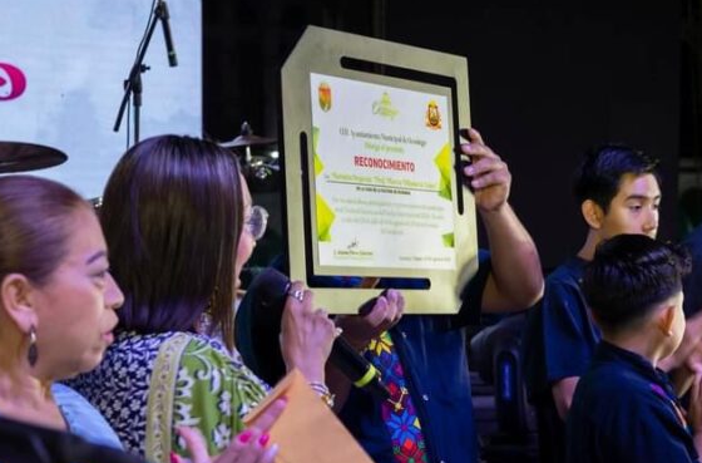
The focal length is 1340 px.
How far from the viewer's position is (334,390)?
2.34m

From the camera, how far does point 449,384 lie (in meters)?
2.49

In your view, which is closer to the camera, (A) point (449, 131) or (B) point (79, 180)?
(A) point (449, 131)

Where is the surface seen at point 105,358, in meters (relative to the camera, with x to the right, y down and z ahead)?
(-0.32, 0.16, 1.76)

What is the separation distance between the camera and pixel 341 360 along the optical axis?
2.13 m

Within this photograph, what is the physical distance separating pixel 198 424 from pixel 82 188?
3112 mm

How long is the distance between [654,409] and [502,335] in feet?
9.52

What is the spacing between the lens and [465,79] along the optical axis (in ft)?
7.84

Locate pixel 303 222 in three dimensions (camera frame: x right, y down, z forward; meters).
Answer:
(-0.07, -0.01, 2.04)

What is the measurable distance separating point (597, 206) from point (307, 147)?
161 centimetres

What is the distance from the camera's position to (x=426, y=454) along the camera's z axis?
2369mm

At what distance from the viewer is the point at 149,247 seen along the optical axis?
70.6 inches

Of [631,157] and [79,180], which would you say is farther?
[79,180]

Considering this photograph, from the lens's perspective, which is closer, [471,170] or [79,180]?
[471,170]

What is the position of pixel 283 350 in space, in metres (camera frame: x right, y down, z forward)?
(-0.10, 0.17, 1.96)

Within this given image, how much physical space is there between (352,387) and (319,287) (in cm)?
35

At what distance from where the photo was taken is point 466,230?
7.72 feet

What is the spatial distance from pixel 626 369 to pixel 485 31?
9.45 feet

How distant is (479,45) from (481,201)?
2.76 m

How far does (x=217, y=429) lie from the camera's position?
1.66 meters

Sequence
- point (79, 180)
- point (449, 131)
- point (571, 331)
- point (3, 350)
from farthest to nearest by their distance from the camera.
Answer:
point (79, 180) > point (571, 331) > point (449, 131) > point (3, 350)

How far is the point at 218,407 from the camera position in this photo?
1665 mm

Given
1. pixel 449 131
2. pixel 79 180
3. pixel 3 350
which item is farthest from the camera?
pixel 79 180
